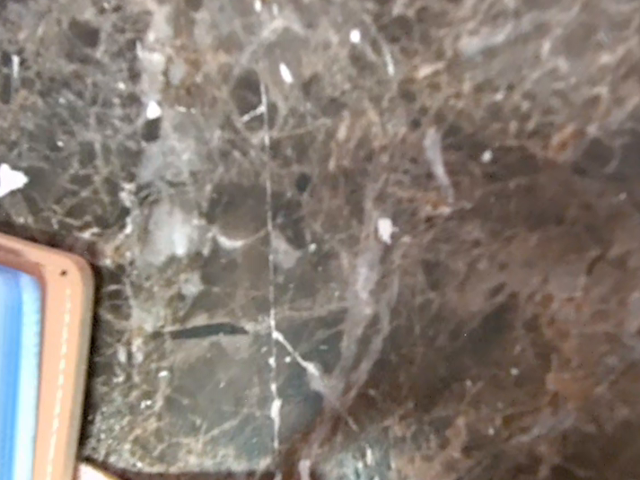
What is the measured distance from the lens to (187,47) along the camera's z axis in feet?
0.38

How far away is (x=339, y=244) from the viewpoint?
0.10 metres

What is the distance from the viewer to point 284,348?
109 mm

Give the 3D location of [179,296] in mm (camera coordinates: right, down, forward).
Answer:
(-27, 11, 118)

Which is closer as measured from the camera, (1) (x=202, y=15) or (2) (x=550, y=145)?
(2) (x=550, y=145)

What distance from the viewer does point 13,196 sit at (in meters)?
0.13

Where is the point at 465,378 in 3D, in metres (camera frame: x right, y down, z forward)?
(0.024, 0.021, 0.097)

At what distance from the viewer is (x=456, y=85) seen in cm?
9.6

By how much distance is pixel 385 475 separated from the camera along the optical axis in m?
0.10

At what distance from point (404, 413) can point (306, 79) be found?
0.06 m

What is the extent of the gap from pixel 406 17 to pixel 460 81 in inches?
0.52

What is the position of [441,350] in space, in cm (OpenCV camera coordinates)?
(2.0, 1.7, 9.8)

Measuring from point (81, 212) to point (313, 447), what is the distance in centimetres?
6.5

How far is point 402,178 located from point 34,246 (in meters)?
0.08

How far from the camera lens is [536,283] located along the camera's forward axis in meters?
0.09

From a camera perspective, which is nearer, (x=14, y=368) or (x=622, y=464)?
(x=622, y=464)

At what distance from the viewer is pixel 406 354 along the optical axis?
10.0 centimetres

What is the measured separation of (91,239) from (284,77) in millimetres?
51

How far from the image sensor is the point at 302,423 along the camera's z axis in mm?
108

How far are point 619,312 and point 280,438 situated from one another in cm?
6.2

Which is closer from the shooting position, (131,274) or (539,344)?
(539,344)
